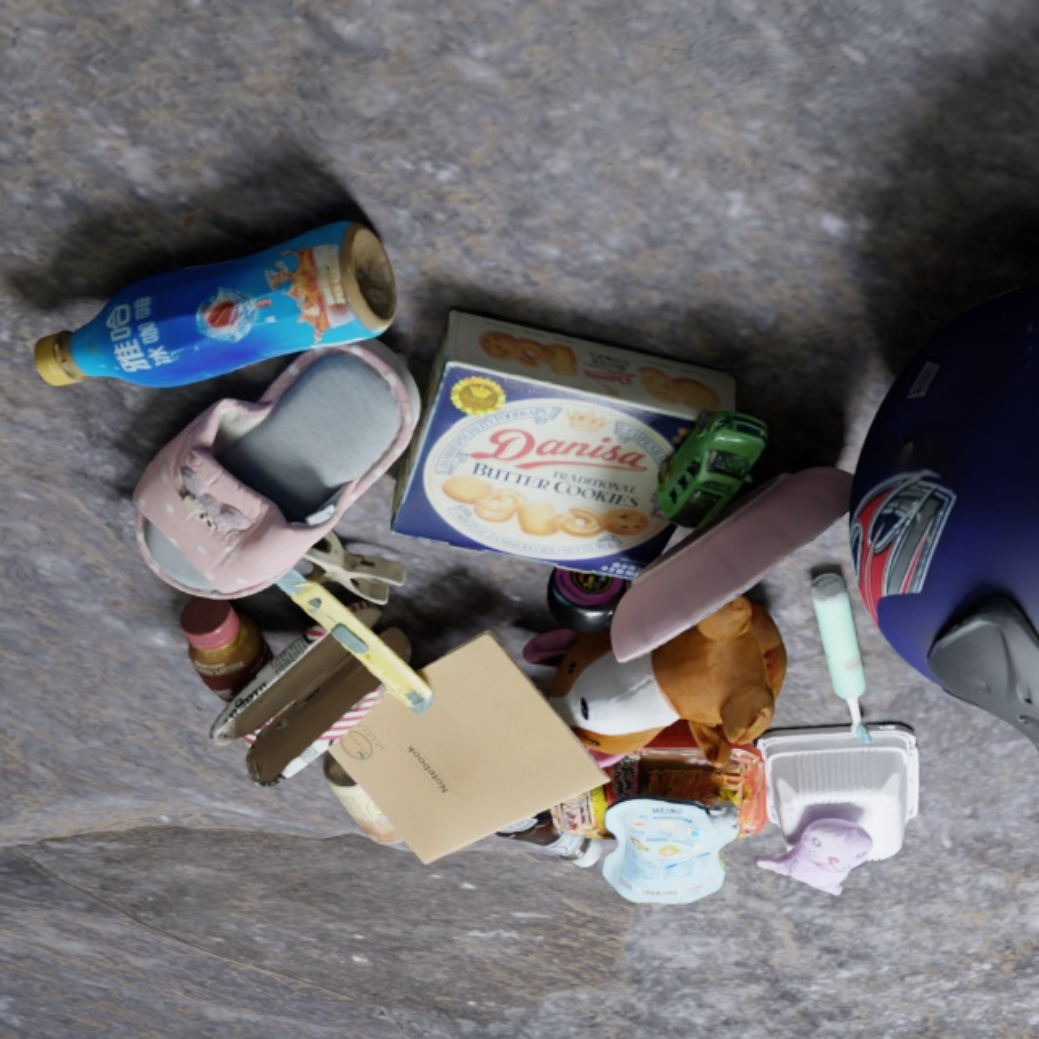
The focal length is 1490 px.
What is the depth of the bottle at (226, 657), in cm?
117.6
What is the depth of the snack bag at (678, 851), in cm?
124.6
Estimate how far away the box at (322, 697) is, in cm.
113.0
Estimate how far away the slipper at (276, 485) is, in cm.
95.0
